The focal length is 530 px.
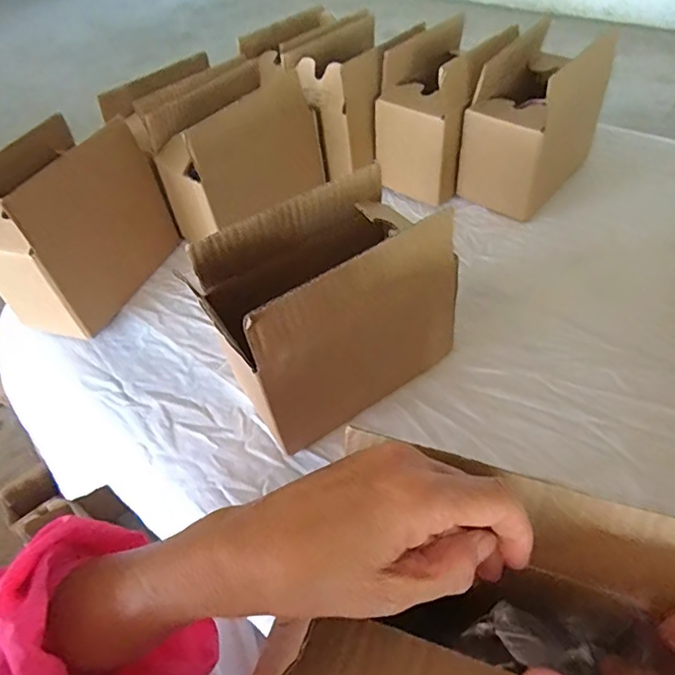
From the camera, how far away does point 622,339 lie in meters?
0.488

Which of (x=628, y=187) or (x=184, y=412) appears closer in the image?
(x=184, y=412)

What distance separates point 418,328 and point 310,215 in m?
0.122

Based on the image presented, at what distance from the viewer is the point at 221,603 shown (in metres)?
0.206

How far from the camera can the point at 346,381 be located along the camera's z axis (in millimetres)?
407

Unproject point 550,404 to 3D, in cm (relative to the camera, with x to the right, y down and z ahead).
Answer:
(17.7, 5.5, 44.4)

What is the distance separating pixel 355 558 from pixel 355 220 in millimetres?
298

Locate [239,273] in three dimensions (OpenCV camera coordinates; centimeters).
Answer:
(-7.7, -5.0, 41.5)

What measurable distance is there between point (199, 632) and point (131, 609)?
84 millimetres

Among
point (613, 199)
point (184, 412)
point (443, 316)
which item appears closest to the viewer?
point (443, 316)

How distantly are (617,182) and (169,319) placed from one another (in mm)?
570

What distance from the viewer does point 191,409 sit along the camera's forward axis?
19.12 inches

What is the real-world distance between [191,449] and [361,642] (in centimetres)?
25.0

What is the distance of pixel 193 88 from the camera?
578 millimetres

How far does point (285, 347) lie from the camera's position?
1.154ft

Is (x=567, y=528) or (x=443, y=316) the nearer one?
(x=567, y=528)

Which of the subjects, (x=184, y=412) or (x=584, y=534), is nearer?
(x=584, y=534)

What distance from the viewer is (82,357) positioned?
1.804 feet

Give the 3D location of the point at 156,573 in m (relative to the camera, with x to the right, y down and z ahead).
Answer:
(-0.073, 0.095, 0.215)

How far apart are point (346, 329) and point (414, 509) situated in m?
0.190

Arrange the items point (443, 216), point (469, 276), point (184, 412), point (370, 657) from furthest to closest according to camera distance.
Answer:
point (469, 276) > point (184, 412) > point (443, 216) > point (370, 657)

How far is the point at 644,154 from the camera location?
0.717 m

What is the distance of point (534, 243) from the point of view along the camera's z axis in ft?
1.966
